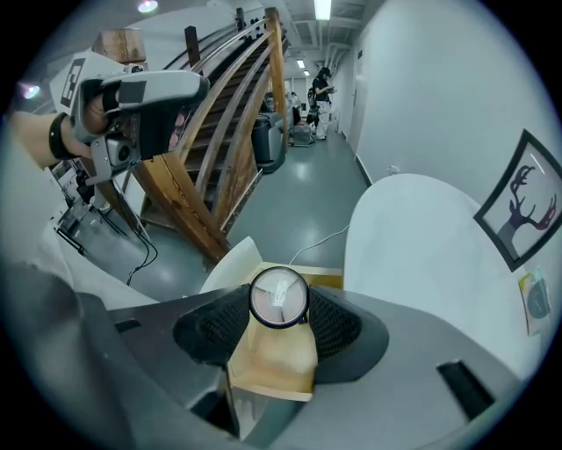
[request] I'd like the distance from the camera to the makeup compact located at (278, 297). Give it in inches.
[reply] 3.7 in.
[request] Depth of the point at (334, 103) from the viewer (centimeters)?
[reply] 269.3 cm.
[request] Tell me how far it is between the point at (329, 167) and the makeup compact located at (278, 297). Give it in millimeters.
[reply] 2048 mm.
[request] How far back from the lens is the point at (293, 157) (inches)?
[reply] 80.6 in.
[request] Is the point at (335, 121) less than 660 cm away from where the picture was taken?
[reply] Yes.
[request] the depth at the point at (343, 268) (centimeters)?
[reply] 10.8 cm.
